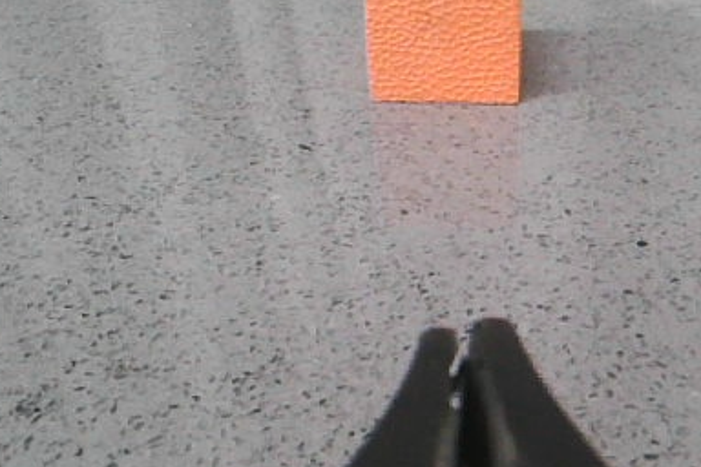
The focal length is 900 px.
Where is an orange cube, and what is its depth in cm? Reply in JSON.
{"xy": [442, 4], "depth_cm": 34.1}
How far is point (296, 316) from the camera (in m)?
0.246
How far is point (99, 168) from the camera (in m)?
0.318
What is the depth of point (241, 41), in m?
0.423
